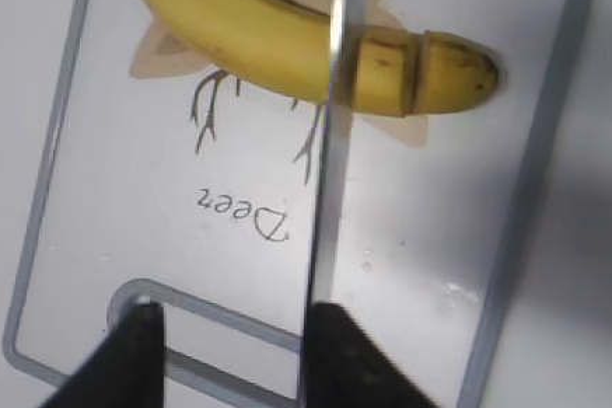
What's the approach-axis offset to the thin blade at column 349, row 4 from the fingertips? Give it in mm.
The forward distance from the fingertips along the tool axis to the thin blade at column 349, row 4 is 193 mm.
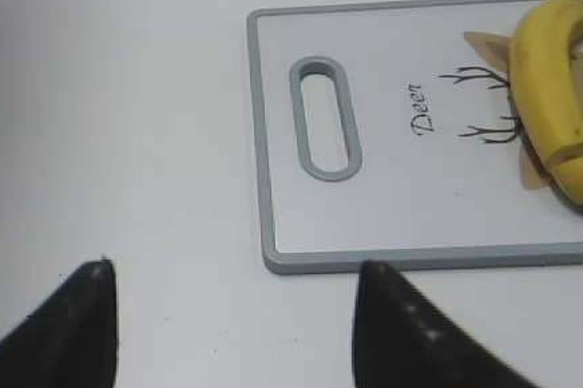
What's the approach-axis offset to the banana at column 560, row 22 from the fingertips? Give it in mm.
The forward distance from the fingertips along the tool axis to the banana at column 560, row 22 is 343 mm.
